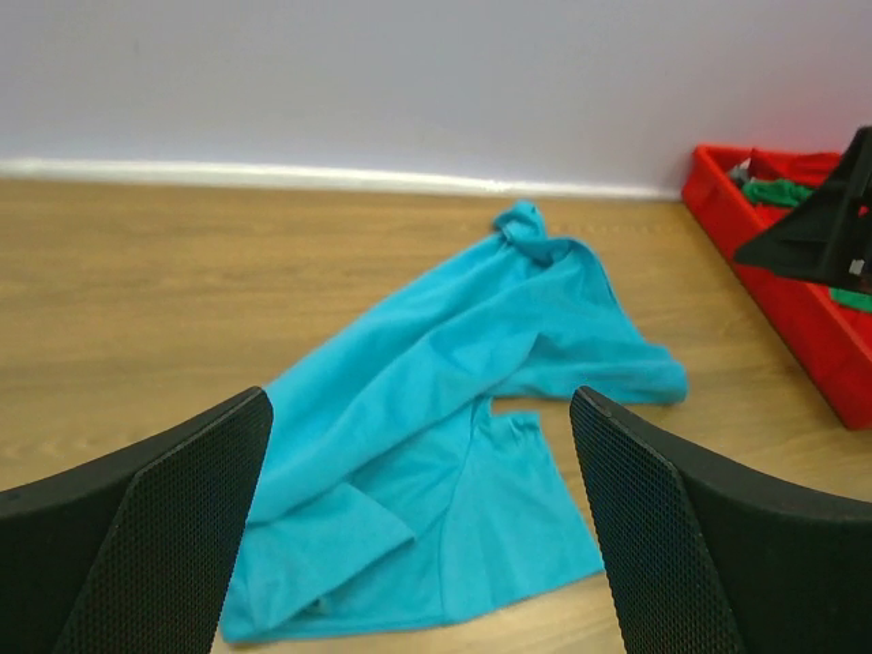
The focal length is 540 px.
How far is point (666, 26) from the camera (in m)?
0.602
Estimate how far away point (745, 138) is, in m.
0.758
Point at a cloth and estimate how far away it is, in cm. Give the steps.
Pixel: (410, 507)
Opposite edges: (333, 338), (523, 598)
Span in pixels = sqrt((523 - 333)^2 + (598 - 338)^2) = 322 px
Real span: about 25.9 cm
Distance = focal length * real span / span in pixels = 540 * 25.9 / 322 = 43.4 cm
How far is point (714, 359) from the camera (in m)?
0.597
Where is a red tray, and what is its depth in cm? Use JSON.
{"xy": [827, 334], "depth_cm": 57.8}
